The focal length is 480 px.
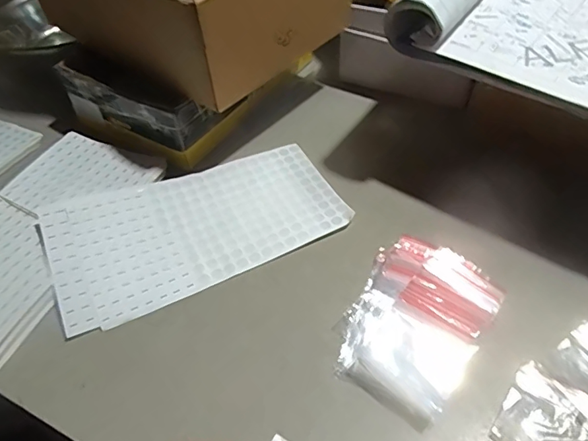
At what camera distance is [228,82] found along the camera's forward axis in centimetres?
46.6

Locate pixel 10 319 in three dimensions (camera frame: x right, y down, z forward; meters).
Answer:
(-0.223, 0.078, 0.375)

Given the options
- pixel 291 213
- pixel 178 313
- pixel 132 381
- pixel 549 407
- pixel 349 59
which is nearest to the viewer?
pixel 549 407

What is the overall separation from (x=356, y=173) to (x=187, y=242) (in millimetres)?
182

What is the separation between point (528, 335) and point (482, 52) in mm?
222

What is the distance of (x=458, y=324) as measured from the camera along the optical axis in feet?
1.143

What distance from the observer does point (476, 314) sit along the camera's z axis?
1.154 ft

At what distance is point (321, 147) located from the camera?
515 mm

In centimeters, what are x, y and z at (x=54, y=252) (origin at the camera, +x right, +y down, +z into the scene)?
(-20.6, 2.8, 40.9)

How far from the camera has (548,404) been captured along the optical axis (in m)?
0.320

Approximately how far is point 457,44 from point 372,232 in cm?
17.0

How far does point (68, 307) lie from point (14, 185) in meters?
0.172

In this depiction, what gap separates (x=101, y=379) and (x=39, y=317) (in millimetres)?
76

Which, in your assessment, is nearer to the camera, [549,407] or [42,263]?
[549,407]

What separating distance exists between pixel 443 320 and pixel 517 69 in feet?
0.658

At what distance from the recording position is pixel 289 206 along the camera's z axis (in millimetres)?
453

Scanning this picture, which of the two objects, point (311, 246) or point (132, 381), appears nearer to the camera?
point (132, 381)

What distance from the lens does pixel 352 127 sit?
0.541 m

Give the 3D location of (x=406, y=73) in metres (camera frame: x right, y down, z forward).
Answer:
(0.127, -0.165, 0.535)

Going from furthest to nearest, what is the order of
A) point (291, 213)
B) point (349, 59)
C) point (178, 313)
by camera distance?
point (349, 59), point (291, 213), point (178, 313)

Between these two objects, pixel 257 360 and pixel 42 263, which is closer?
pixel 257 360

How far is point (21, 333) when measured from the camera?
37.1 centimetres

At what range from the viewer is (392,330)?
35.1 cm
